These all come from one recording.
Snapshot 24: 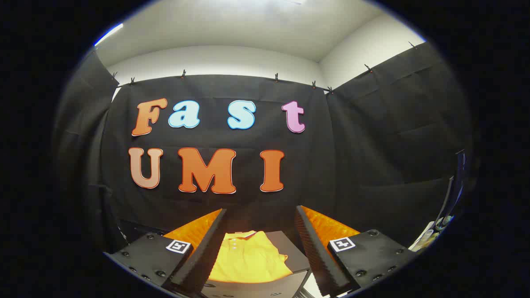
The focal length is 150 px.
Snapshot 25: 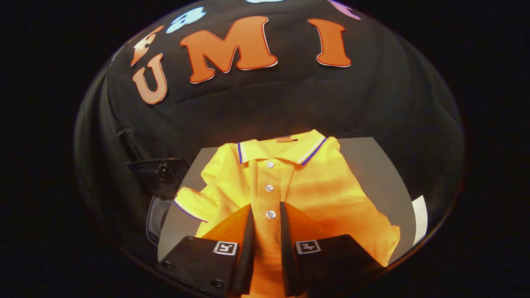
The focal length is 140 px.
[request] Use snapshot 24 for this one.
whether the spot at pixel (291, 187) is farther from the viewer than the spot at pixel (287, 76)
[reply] No
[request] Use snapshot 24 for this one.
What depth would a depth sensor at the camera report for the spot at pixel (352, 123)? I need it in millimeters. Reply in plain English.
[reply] It's roughly 937mm from the lens.
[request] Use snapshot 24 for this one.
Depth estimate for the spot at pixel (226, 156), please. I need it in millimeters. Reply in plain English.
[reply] 901mm.
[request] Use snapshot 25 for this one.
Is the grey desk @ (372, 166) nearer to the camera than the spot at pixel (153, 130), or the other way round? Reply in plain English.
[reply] The grey desk @ (372, 166) is closest.
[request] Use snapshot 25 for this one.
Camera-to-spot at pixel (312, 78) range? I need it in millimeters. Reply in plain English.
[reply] Maybe 441mm.
